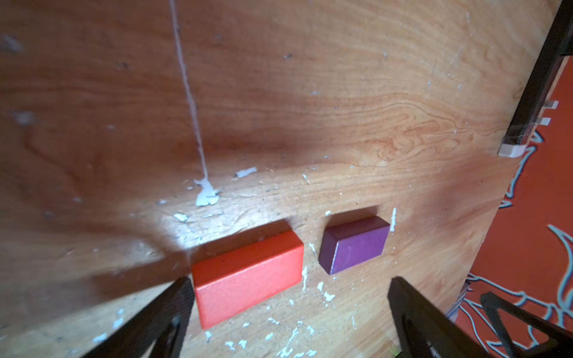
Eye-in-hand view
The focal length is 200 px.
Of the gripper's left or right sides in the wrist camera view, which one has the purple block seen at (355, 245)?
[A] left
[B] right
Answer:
[B] right
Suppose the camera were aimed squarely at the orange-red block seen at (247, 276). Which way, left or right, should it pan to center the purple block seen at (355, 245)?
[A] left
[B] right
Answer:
[B] right
